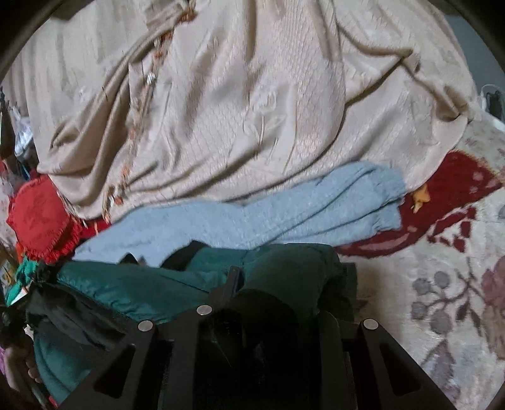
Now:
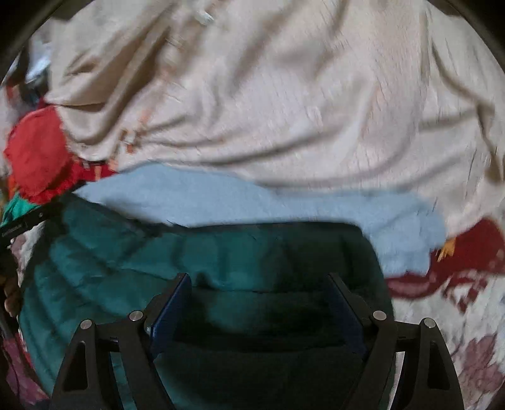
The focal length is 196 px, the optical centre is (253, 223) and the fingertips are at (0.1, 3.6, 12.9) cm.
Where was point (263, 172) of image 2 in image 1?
[224, 190]
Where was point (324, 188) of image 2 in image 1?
[277, 186]
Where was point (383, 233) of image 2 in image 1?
[337, 204]
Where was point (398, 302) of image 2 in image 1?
[374, 259]
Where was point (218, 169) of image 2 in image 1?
[189, 198]
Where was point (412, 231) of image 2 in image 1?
[366, 191]
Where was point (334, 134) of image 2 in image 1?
[272, 140]
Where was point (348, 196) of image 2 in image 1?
[299, 185]
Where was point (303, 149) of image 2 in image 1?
[251, 161]
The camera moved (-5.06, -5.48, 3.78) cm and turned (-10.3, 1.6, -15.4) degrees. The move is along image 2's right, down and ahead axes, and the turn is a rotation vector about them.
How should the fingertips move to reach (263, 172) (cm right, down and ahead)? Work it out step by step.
Same point in image 1: (224, 190)
Lens distortion: small
Without the rotation = (224, 190) rotated by (10.3, -1.6, 15.4) degrees = (232, 145)
Disparity in x = 232 - 263 = -31 px
Pixels from centre = 232 - 253 = -21 px
Depth = (focal length * move right - pixels from centre * move ahead) / disparity = (196 * (-5.06) - (-21) * 3.78) / (-31) = (-991.76 - (-79.38)) / (-31) = -912.38 / (-31) = 29.4 cm
Right of the camera ~ 1.5 cm
Down from the camera ~ -7.9 cm
From the fingertips = (right, down, depth) - fingertips = (1.5, -7.9, 29.4) - (0.1, 3.6, 12.9) = (1.4, -11.5, 16.5) cm
If I closed now, would that point be between the fingertips? no
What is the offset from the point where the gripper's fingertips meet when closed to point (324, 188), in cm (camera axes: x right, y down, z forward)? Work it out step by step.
Same point in image 1: (277, 186)
Lens distortion: too large to triangulate
Depth by eye ~ 27.8 cm
Right of the camera ~ 10.7 cm
Down from the camera ~ -5.3 cm
From the fingertips = (right, down, depth) - fingertips = (10.7, -5.3, 27.8) - (0.1, 3.6, 12.9) = (10.6, -8.9, 14.9) cm
If I closed now, would that point be between the fingertips? no
